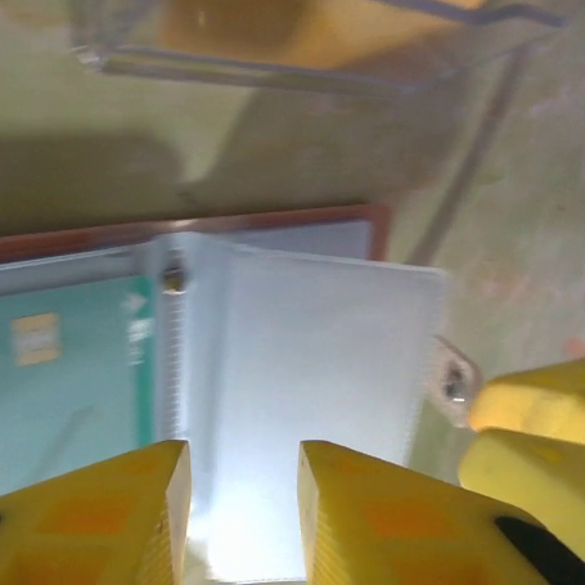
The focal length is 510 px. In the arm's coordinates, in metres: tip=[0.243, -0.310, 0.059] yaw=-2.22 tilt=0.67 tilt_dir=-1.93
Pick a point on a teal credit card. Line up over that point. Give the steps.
Teal credit card: pixel (16, 391)
Going straight down, the gripper lands at: (157, 362)
Gap right in the picture: about -0.032 m
Gap up in the picture: about 0.002 m
Picture right, in the arm's axes = (cos(yaw), sin(yaw)) = (cos(-2.22), sin(-2.22)) = (-0.605, -0.797)
Picture up, in the arm's axes = (-sin(yaw), cos(yaw)) = (0.797, -0.605)
Move = gap right * picture right + gap up * picture up = -0.032 * (-0.605, -0.797) + 0.002 * (0.797, -0.605) = (0.021, 0.024) m
Goal = tip + move = (0.243, -0.310) + (0.021, 0.024) = (0.264, -0.286) m
Distance to move = sqrt(0.021^2 + 0.024^2) = 0.032 m
Already lined up (within 0.02 m)? 0.032 >= 0.02, so no
